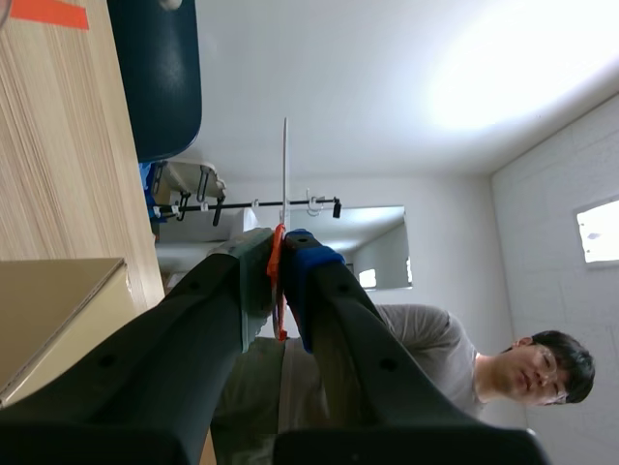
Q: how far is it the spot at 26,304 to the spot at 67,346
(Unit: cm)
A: 3.2
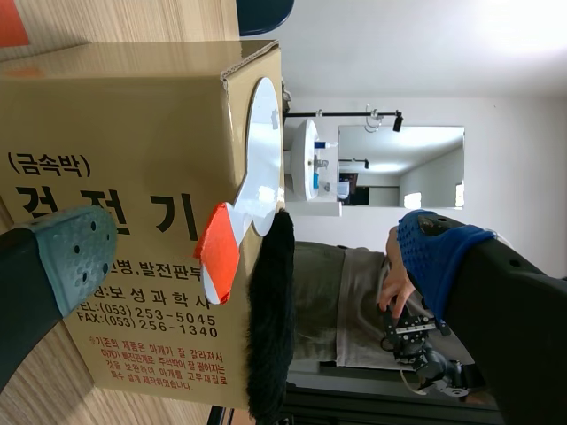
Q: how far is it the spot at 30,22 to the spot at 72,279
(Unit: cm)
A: 13.2
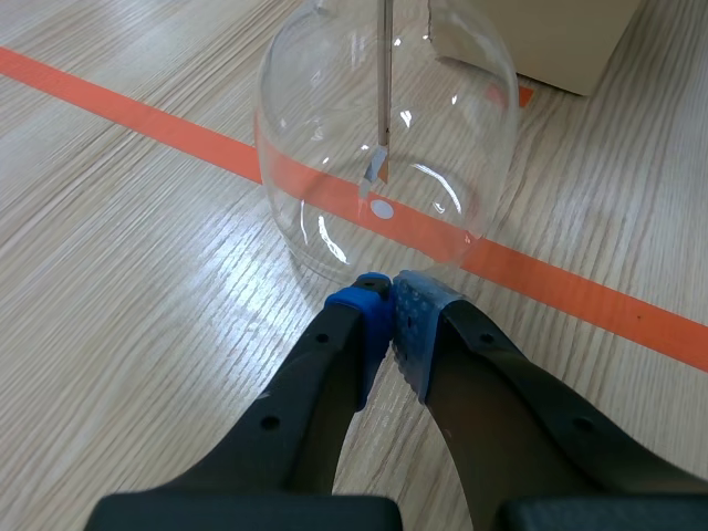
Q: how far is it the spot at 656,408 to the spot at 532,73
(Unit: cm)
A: 18.9
